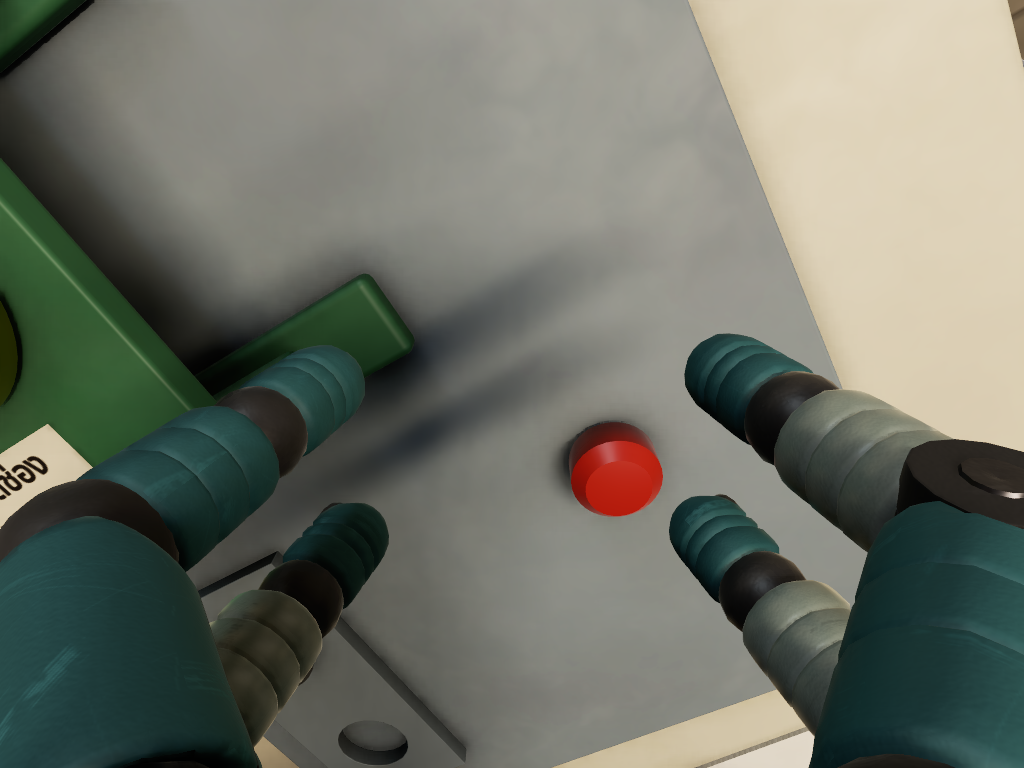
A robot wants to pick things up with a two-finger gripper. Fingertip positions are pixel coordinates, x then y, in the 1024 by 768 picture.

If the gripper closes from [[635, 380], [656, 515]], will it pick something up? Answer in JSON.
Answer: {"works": true}

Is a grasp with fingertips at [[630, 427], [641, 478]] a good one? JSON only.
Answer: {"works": false, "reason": "too_narrow"}

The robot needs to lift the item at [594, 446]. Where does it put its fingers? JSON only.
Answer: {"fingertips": [[547, 472], [678, 444]]}

